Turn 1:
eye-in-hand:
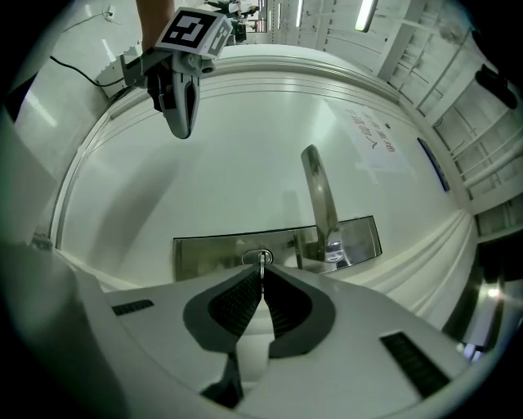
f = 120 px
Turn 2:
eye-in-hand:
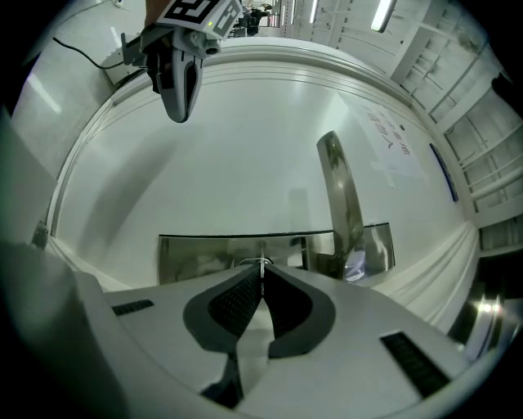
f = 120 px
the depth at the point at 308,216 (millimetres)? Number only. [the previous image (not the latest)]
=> 187
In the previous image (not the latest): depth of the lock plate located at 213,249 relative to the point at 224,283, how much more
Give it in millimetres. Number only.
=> 96
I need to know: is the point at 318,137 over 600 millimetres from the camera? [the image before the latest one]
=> No
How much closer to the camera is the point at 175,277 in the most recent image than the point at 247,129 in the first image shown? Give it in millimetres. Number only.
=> 130
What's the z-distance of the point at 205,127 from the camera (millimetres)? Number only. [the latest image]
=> 201
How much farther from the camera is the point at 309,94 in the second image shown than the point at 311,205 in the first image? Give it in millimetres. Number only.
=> 56
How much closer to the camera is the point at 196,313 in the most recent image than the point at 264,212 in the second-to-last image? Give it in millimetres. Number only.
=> 149
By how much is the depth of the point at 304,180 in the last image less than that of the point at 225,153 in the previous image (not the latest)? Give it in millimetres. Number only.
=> 56
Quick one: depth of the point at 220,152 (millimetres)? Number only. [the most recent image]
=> 182
